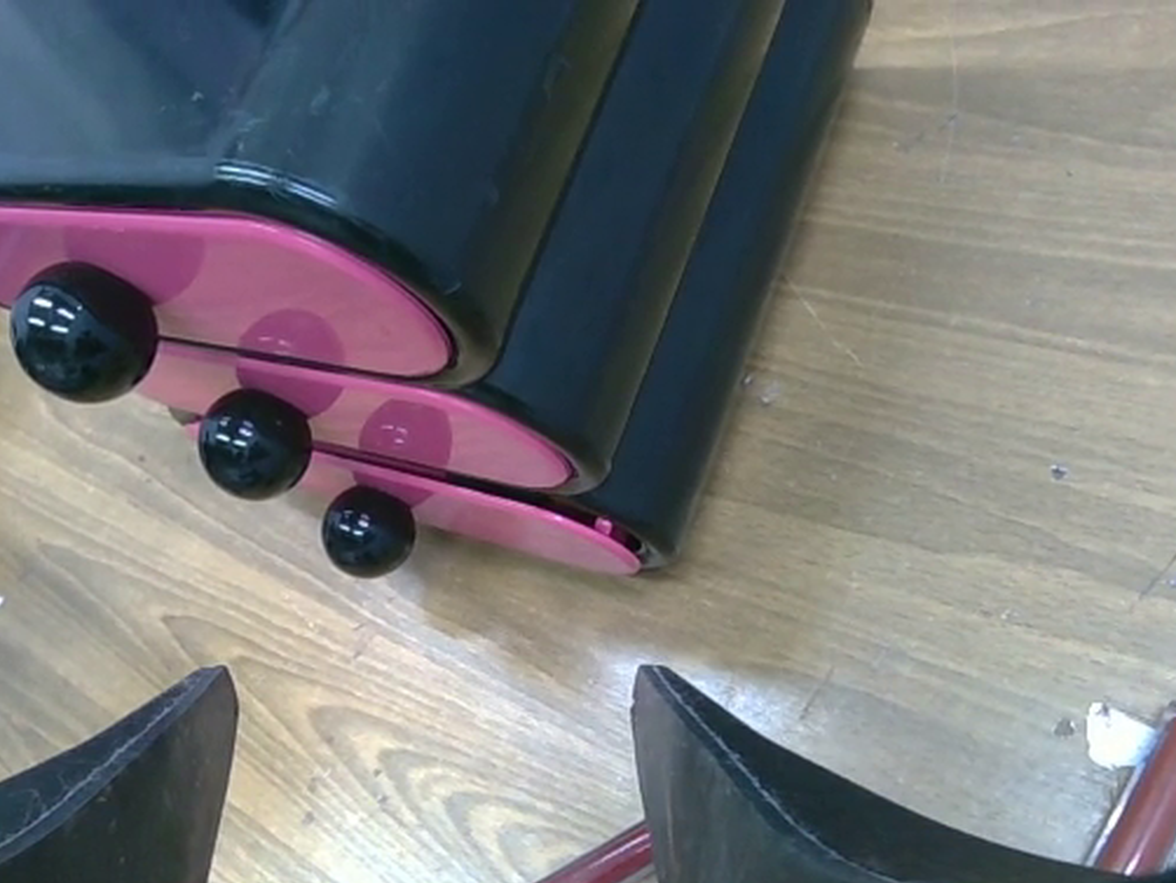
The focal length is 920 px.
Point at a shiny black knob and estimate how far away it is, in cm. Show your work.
Location: (83, 329)
Edge pixels: (54, 391), (111, 276)
Size in the image = √((111 − 54)² + (391 − 276)²) = 128 px
Actual size ≈ 2.8 cm
Distance = focal length × actual size / size in the image = 920 × 2.8 / 128 = 20.1 cm
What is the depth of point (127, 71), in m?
0.164
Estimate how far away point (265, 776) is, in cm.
33.1
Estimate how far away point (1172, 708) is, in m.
0.215
